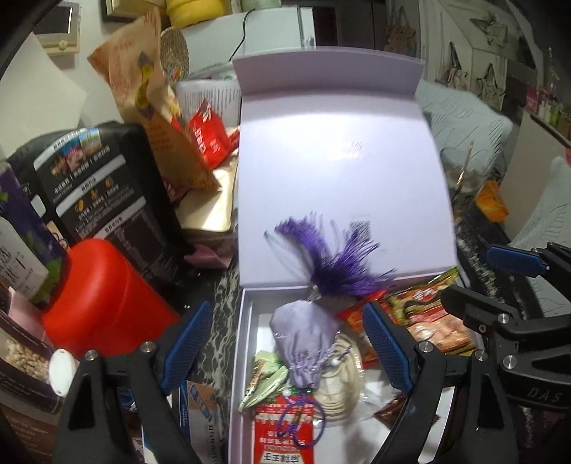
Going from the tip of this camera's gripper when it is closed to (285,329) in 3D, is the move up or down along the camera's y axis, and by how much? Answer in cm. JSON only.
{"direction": "down", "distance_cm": 3.7}

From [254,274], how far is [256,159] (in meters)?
0.112

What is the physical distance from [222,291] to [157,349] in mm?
198

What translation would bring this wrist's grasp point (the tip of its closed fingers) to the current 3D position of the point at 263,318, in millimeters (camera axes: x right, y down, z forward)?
(-22, 48, 95)

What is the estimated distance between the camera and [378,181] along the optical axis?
0.192m

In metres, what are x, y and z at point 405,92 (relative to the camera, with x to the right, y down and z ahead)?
(0.153, -0.189, 0.198)

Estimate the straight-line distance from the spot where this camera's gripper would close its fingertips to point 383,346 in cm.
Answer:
6.7

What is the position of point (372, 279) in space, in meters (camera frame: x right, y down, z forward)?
(0.076, 0.032, 0.176)

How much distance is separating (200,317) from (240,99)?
1.121 feet

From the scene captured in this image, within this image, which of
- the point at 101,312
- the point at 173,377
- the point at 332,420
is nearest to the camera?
the point at 173,377

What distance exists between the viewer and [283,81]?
0.664ft

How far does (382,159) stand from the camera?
7.65 inches

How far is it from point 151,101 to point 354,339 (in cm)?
26.7

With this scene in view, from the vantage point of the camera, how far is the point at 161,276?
0.741 ft

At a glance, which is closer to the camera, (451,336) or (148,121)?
(451,336)

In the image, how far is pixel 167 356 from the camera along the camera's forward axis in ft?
0.214

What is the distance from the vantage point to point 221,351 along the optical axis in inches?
8.29

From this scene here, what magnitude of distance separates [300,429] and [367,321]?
0.124 metres

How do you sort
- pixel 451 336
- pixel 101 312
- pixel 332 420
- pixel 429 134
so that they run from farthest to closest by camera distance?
pixel 429 134 > pixel 332 420 > pixel 451 336 > pixel 101 312

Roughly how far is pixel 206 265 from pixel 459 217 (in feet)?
1.319

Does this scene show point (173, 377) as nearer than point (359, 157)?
Yes

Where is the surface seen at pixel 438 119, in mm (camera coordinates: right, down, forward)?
(485, -383, 481)

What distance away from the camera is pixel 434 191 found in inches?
7.34

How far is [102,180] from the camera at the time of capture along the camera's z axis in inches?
5.64

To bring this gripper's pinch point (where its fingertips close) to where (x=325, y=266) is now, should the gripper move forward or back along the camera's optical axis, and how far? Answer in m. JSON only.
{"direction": "forward", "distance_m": 0.044}

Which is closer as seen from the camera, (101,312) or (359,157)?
(101,312)

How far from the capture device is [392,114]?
0.198m
